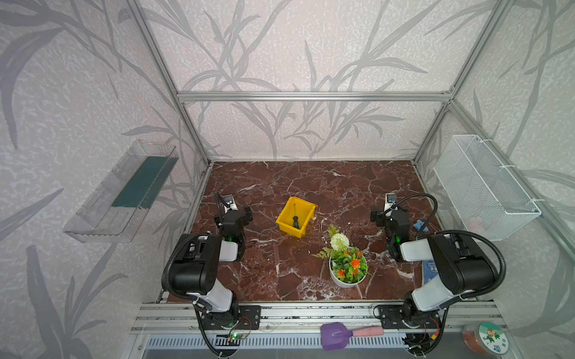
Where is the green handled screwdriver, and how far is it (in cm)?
(296, 223), 96.0 cm
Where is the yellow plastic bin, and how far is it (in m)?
(292, 221), 0.982 m
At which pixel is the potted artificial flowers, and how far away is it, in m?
(349, 265), 0.682 m
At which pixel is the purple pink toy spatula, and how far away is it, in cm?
(334, 336), 70.6 cm
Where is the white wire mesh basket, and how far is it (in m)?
(500, 211), 0.617 m
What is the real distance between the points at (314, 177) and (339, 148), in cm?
22.5
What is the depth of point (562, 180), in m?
0.578
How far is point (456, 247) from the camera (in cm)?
53.8
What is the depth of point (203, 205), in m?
1.049
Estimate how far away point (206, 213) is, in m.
1.029
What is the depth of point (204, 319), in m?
0.743
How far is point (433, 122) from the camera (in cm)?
107.6
